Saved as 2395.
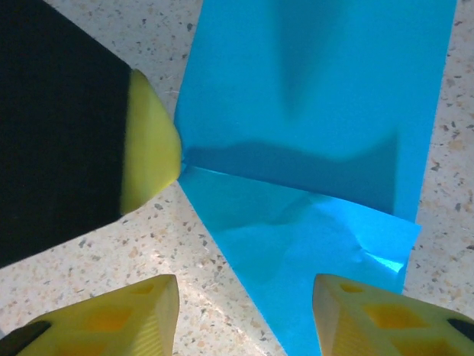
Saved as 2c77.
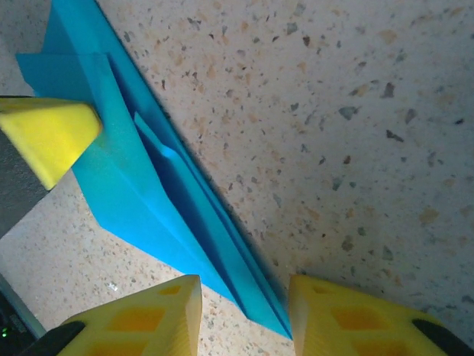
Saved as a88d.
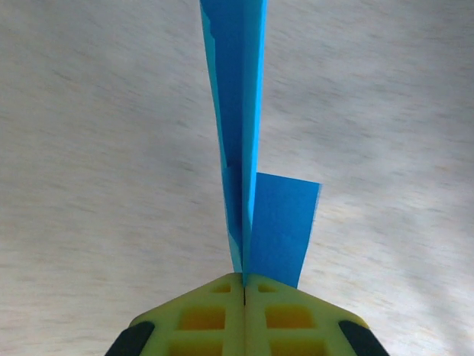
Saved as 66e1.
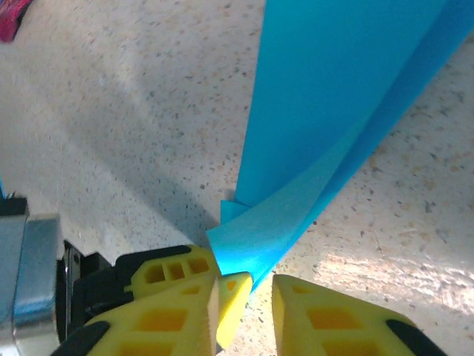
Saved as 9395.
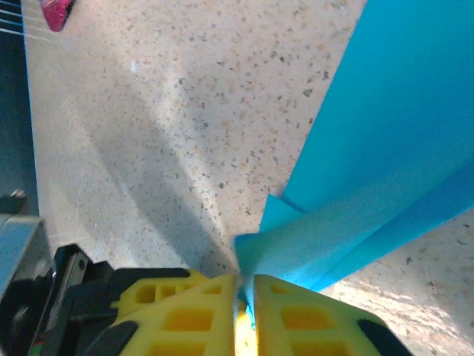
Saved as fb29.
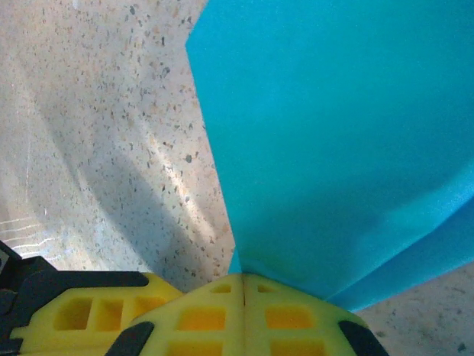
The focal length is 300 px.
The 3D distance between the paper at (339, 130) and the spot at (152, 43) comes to 9.3 centimetres.
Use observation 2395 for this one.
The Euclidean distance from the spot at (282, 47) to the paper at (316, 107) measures 3.2 centimetres.
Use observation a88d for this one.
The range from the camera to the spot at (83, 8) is 26.7 centimetres.
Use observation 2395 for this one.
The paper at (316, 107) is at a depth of 13.1 centimetres.
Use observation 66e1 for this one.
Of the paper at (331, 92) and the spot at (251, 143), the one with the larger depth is the spot at (251, 143).
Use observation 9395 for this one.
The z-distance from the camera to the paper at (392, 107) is 9.5 centimetres.
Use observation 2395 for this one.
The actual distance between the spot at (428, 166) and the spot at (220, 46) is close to 10.7 centimetres.
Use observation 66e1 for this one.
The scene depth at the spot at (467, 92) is 9.5 centimetres.
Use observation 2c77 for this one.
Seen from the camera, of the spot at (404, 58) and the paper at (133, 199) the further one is the paper at (133, 199).
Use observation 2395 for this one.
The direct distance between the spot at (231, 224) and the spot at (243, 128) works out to 4.4 centimetres.
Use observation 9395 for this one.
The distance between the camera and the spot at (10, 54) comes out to 60.1 centimetres.
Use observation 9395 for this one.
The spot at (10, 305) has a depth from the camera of 9.7 centimetres.
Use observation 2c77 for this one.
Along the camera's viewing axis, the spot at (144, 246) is 14.6 centimetres out.
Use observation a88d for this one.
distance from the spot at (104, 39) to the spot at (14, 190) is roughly 14.8 centimetres
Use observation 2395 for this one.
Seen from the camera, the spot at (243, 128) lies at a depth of 13.9 centimetres.
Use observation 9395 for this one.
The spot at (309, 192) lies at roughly 12.3 centimetres from the camera.
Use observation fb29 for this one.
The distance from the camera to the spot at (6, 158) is 39.2 centimetres.
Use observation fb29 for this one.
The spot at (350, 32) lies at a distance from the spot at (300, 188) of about 3.7 centimetres.
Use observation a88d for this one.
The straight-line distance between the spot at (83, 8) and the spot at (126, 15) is 3.9 centimetres.
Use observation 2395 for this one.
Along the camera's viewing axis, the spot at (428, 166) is 11.7 centimetres out.
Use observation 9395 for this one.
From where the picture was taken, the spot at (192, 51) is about 17.9 centimetres away.
